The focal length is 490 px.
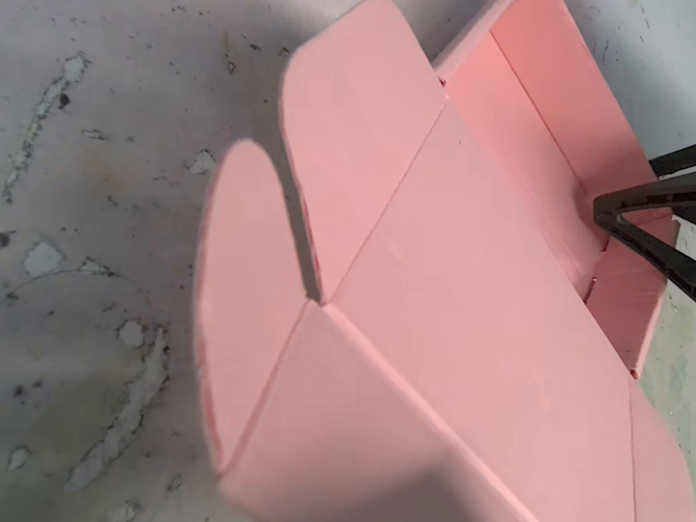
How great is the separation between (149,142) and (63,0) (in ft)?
0.130

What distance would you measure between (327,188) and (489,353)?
0.066 meters

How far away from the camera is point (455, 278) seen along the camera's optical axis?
14.1 centimetres

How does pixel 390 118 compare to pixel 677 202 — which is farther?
pixel 677 202

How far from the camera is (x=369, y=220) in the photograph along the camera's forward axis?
0.124m

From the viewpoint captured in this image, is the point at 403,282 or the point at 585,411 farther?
the point at 585,411

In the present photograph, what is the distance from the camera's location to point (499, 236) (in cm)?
16.7

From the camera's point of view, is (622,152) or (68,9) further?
(622,152)

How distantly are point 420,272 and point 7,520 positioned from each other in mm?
106

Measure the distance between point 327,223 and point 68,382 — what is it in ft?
0.241

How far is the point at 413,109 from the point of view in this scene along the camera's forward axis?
159 millimetres

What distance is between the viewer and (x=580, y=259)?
0.843 feet

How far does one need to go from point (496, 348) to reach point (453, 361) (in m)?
0.023

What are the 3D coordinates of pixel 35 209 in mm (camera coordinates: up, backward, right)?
(12, -135, -75)

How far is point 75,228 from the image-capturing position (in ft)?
0.455

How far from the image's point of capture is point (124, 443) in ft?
0.439

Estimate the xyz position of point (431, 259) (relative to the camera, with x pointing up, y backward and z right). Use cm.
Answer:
(0.0, -13.7, 2.4)

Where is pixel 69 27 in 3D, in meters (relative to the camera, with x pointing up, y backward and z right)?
(0.059, -0.149, -0.073)

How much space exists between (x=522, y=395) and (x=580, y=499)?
0.144ft

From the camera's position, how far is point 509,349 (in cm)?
14.7

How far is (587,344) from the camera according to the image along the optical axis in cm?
18.8

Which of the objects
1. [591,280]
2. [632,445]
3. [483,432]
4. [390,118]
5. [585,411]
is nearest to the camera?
[483,432]

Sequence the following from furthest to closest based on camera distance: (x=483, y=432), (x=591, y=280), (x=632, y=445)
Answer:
(x=591, y=280)
(x=632, y=445)
(x=483, y=432)
